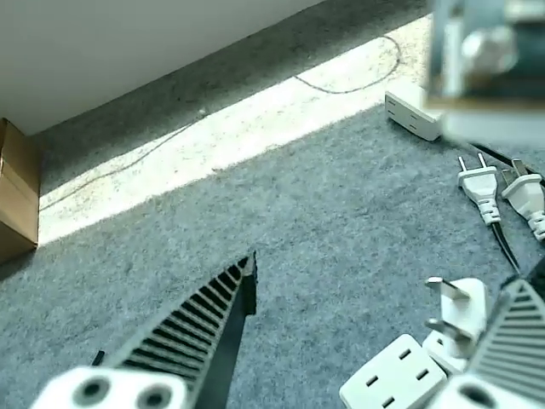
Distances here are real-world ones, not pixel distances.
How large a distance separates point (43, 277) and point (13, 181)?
0.102 meters

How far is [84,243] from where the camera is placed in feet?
1.110

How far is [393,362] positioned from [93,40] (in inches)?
16.41

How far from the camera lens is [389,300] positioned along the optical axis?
0.238 m

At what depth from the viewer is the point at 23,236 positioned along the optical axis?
0.340 m

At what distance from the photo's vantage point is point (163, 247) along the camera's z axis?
311 millimetres

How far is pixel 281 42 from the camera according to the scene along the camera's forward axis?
431 mm

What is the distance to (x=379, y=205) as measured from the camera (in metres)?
0.278

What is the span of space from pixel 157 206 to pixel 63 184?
12.6 centimetres

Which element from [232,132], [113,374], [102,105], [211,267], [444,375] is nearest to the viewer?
[113,374]

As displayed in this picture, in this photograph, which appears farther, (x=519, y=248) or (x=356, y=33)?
(x=356, y=33)

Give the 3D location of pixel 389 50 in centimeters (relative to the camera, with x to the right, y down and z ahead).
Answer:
(11.3, -14.8, 37.3)

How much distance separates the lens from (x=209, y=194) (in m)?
0.330

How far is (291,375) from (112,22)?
38.4cm

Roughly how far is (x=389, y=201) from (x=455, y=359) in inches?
4.60

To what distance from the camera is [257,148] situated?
1.134ft

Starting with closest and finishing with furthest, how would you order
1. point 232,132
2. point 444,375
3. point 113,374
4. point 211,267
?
point 113,374, point 444,375, point 211,267, point 232,132

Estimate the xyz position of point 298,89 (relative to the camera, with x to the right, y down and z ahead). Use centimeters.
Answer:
(2.5, -11.3, 37.8)

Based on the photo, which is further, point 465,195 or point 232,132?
point 232,132

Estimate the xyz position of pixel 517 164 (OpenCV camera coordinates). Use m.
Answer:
(0.158, -0.026, 0.250)

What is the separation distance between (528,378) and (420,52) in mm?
346

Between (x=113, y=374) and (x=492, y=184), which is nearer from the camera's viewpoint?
(x=113, y=374)

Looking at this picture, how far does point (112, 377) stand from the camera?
74mm
